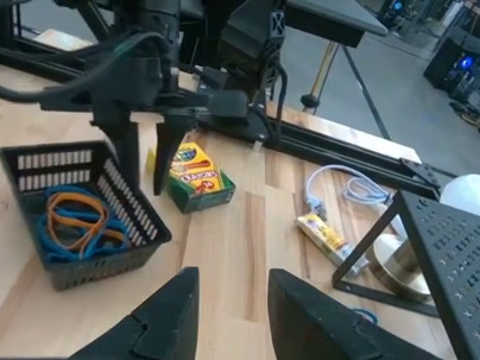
Give the lateral move that would center the gripper on the yellow Crayola crayon box at pixel <199, 185>.
Answer: 1.8 centimetres to the left
fingertips to the yellow Crayola crayon box at pixel <199, 185>, forward component along the tool axis only?
[1] 18.4 centimetres
[2] 120.1 centimetres
[3] 64.3 centimetres
[4] 34.4 centimetres
Answer: 4
